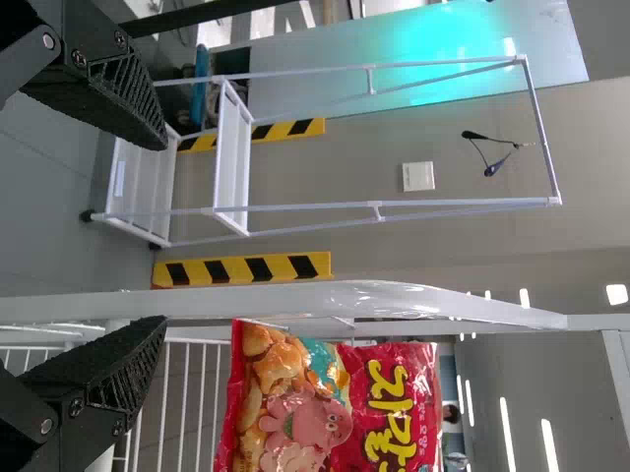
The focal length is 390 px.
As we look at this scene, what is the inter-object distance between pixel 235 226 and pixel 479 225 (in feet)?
2.96

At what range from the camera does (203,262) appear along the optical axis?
1.66 metres

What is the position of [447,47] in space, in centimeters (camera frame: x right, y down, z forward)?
(60.0, -83.4, 173.2)

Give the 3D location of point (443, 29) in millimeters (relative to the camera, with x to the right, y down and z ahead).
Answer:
(595, -938, 1767)

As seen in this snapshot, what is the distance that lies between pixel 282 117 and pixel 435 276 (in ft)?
3.25

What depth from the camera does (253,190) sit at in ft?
5.61

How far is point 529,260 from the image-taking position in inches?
55.97

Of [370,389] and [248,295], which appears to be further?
[370,389]

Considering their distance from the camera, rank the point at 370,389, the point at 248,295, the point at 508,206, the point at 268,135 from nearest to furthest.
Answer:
the point at 248,295 < the point at 370,389 < the point at 508,206 < the point at 268,135

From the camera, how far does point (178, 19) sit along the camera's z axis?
1463 millimetres

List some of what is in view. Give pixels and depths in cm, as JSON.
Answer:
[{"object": "snack bag", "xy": [335, 409], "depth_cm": 32.0}]

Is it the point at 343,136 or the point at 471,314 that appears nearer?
the point at 471,314

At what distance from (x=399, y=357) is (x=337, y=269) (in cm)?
112.4

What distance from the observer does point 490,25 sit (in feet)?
5.63

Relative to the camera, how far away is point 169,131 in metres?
1.79

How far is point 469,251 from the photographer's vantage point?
4.613ft

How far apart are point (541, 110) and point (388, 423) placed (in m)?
1.58

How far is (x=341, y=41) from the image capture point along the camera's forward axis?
1871mm
